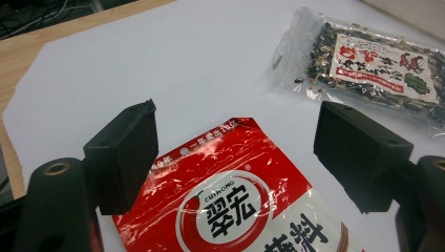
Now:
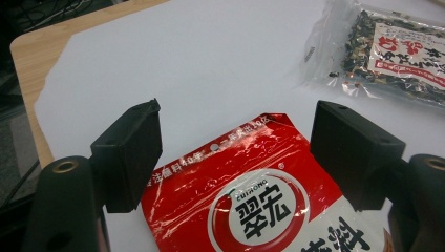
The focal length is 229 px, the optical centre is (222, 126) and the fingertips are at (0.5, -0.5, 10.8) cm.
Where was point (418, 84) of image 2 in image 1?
[373, 89]
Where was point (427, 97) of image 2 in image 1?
[381, 100]
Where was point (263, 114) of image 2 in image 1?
[232, 119]
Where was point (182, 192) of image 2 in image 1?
[151, 196]
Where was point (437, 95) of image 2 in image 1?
[389, 98]
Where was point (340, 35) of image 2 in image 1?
[305, 44]
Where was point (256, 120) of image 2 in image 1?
[225, 124]
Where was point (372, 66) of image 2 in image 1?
[333, 73]
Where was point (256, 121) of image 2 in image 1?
[225, 125]
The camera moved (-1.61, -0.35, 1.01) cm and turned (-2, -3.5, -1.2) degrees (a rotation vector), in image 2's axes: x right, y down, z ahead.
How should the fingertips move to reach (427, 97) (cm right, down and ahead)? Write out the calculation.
In image 1: (381, 100)
Lens distortion: small
Corrected for the turn = (381, 100) rotated by (2, 3.5, 1.2) degrees = (404, 94)
Shift in x = 404 − 427 = -23 px
Pixels from centre = 404 − 222 = 182 px
Depth = (focal length × move right − pixels from centre × move ahead) / shift = (229 × (-1.61) − 182 × 1.01) / (-23) = (-368.69 − 183.82) / (-23) = -552.51 / (-23) = 24.0 cm
Right of the camera ≈ 21.8 cm
Down from the camera ≈ -3.1 cm
Offset = (right, down, depth) − fingertips = (21.8, -3.1, 24.0) − (0.5, -0.5, 10.8) = (21.3, -2.6, 13.2) cm
Would the fingertips close on that exact spot? no
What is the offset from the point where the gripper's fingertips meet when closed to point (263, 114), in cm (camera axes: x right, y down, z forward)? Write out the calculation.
In image 1: (232, 119)
Lens distortion: small
Corrected for the turn = (232, 119) rotated by (2, 3.5, 1.2) degrees = (246, 111)
Shift in x = 246 − 263 = -17 px
Pixels from centre = 246 − 222 = 24 px
Depth = (focal length × move right − pixels from centre × move ahead) / shift = (229 × (-1.61) − 24 × 1.01) / (-17) = (-368.69 − 24.24) / (-17) = -392.93 / (-17) = 23.1 cm
Right of the camera = (x − centre x) × depth / focal length = (263 − 222) × 23.1 / 229 = 4.1 cm
Down from the camera = (y − centre y) × depth / focal length = (114 − 126) × 23.1 / 229 = -1.2 cm
Offset = (right, down, depth) − fingertips = (4.1, -1.2, 23.1) − (0.5, -0.5, 10.8) = (3.6, -0.7, 12.3) cm
Would the fingertips close on that exact spot? no
